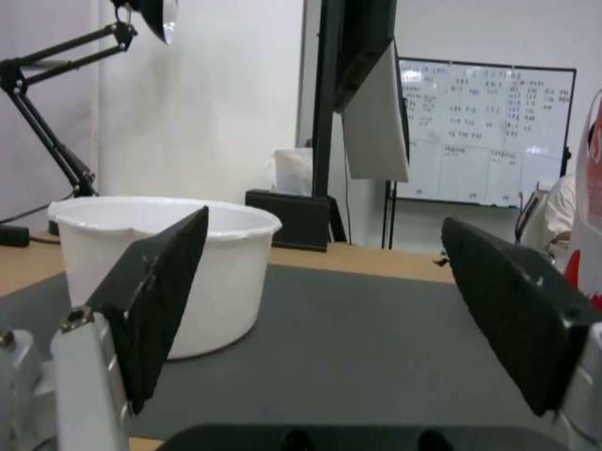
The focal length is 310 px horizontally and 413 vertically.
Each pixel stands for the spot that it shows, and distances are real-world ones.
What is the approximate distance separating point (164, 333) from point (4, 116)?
1.046m

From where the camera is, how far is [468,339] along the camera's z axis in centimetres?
37.1

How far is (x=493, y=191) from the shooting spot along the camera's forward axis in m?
2.791

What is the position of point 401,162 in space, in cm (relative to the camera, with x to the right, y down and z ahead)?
(60.2, -28.5, 181.7)

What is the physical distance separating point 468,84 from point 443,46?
0.351 m

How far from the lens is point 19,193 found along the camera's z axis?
80.9 cm

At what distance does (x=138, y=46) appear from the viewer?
0.812m

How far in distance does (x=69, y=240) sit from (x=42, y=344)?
0.245 ft

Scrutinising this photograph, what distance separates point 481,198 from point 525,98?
0.753 meters

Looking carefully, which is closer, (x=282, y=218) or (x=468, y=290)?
(x=468, y=290)

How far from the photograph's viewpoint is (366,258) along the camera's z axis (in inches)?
28.06

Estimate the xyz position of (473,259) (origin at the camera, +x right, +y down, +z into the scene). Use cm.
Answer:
(6.1, 0.9, 10.7)

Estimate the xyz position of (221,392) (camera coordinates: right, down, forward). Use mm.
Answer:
(-63, 100, 242)

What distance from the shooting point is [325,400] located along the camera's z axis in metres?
0.246

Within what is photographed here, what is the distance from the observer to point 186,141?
834 millimetres

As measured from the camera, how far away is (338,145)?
290.6 centimetres

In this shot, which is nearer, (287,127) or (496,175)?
(287,127)

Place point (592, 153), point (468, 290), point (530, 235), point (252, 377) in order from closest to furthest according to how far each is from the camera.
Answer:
point (468, 290), point (252, 377), point (592, 153), point (530, 235)

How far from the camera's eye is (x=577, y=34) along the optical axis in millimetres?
2709

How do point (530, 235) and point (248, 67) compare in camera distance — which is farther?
point (530, 235)

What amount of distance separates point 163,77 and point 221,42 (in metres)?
0.172

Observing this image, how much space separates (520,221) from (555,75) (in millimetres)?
1331

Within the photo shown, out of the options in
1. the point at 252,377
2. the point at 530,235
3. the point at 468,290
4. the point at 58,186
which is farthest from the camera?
the point at 530,235
